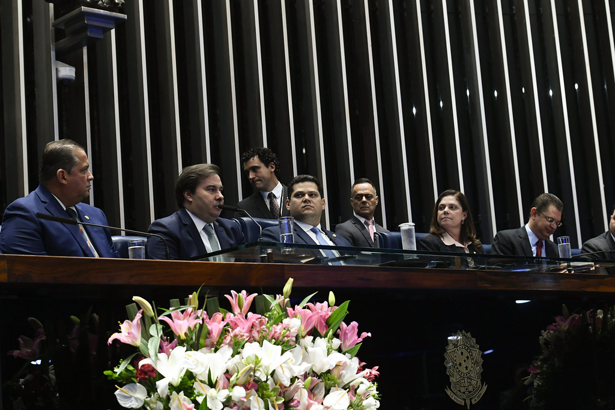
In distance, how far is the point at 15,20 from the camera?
907cm

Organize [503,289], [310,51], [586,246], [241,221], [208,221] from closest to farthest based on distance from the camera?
1. [503,289]
2. [208,221]
3. [241,221]
4. [586,246]
5. [310,51]

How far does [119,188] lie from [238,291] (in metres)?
6.01

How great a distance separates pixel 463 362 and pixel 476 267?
28 cm

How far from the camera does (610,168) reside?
1261cm

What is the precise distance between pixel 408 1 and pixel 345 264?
330 inches

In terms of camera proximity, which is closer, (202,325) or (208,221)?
(202,325)

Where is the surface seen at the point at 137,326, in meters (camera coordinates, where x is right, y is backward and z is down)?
(-0.32, -2.83, 0.23)

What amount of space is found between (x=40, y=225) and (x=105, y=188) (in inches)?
177

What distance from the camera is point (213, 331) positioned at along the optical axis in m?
2.85

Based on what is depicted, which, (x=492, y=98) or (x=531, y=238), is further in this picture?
(x=492, y=98)

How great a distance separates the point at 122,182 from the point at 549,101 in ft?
14.6

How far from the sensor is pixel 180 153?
32.8ft

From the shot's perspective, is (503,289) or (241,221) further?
(241,221)

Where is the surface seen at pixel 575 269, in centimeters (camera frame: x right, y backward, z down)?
(88, -498, 21)

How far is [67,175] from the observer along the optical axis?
537 cm

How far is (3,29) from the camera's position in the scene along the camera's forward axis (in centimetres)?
907

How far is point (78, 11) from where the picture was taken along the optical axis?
344 inches

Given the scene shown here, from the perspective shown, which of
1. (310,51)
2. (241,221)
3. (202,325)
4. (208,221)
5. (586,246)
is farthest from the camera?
(310,51)

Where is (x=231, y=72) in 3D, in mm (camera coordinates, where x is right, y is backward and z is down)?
(-531, -10516, -927)

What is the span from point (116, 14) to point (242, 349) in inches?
244

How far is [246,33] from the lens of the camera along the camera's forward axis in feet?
35.1

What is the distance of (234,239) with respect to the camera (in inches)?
249
